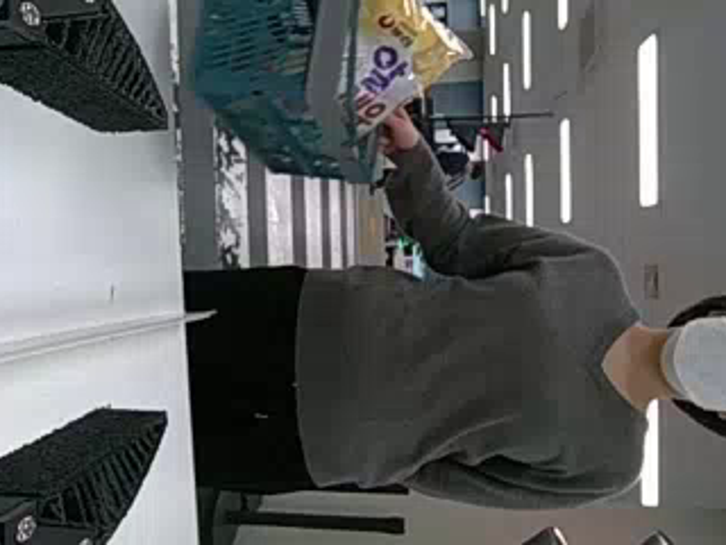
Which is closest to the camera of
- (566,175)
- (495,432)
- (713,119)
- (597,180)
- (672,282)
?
(495,432)

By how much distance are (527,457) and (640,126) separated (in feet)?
13.159

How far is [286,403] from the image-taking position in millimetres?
775

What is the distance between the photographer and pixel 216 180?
95.68 inches

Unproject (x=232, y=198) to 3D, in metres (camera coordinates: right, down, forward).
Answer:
(-0.700, -0.395, 2.614)

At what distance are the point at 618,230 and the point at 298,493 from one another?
138.58 inches

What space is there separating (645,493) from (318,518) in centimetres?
308.7

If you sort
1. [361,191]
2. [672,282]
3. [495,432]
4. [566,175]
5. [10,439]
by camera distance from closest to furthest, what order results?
1. [10,439]
2. [495,432]
3. [672,282]
4. [566,175]
5. [361,191]

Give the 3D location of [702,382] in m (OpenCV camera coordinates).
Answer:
(0.486, 0.158, 0.714)

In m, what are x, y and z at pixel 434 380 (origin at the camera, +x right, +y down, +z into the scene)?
(0.107, 0.163, 0.748)

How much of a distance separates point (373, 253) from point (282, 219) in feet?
13.271

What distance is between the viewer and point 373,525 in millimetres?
2233

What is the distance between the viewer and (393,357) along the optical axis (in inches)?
29.90

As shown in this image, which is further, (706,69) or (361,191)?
(361,191)

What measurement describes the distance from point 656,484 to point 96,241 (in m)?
4.469

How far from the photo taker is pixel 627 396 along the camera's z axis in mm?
778

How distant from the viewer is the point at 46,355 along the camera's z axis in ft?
1.279

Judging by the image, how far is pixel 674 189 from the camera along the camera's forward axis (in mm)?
3422

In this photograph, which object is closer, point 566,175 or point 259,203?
point 259,203

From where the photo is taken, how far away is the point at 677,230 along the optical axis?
11.113 feet

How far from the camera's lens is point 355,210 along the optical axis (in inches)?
258.02

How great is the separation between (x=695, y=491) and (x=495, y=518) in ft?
5.091

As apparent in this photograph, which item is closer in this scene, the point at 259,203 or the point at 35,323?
the point at 35,323
